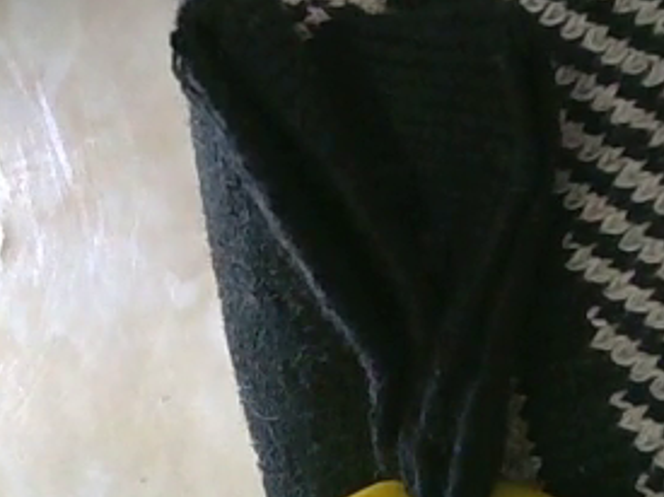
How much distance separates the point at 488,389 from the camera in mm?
88

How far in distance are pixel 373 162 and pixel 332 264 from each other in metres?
0.011

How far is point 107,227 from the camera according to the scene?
0.447ft

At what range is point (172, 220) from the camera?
0.425 ft

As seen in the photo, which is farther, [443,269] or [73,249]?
[73,249]

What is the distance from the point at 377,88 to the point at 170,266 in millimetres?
46

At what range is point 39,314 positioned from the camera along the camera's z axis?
14.4 cm

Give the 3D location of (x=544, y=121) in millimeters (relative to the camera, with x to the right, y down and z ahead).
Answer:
(20, -12, 88)

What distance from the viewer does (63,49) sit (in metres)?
0.142

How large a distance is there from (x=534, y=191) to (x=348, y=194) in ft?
0.061

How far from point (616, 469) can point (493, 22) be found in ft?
0.143

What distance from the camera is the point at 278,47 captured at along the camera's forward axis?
9.8cm

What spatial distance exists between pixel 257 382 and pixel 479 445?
0.104 ft

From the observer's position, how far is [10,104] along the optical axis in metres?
0.148

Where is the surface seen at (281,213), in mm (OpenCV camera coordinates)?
(-5, -4, 98)

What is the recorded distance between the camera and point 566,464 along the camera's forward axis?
8.9cm

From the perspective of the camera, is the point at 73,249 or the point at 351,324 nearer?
the point at 351,324

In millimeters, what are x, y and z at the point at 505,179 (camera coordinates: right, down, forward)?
(17, -7, 89)

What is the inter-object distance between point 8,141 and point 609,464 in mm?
103

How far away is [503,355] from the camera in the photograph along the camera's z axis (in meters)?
0.089
